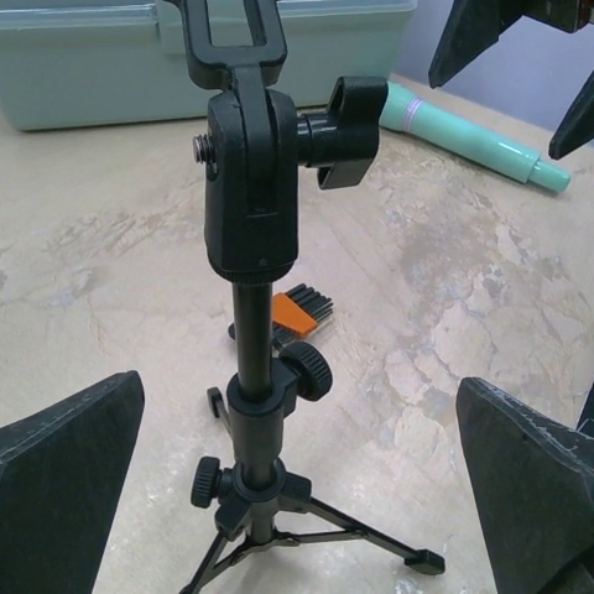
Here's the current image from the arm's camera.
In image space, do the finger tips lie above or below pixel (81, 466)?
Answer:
The finger tips appear above pixel (81, 466) in the picture.
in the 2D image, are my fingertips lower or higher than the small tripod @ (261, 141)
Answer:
In the 2D image, the fingertips appear lower than the small tripod @ (261, 141).
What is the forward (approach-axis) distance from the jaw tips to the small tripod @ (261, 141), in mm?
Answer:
Still 7 mm.
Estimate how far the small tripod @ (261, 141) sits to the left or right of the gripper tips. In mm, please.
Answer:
My estimate is 4 mm left.
